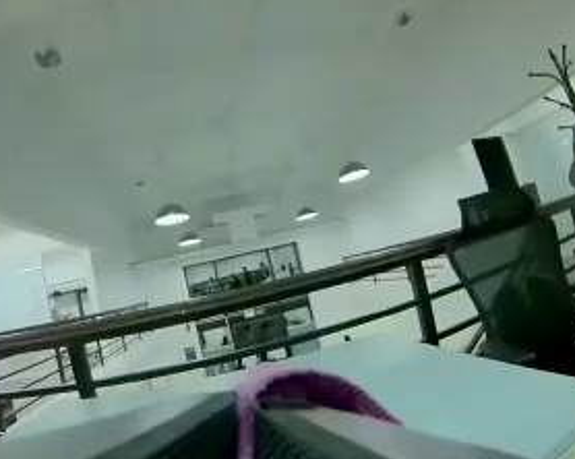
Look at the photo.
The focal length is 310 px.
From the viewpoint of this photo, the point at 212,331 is 758 centimeters away.
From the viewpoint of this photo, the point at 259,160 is 564 centimeters away.
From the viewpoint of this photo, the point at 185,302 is 106 centimeters away.
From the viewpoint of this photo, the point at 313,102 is 446 centimeters away.
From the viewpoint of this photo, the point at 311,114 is 474 centimeters away.
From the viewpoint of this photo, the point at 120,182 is 479 centimeters away.
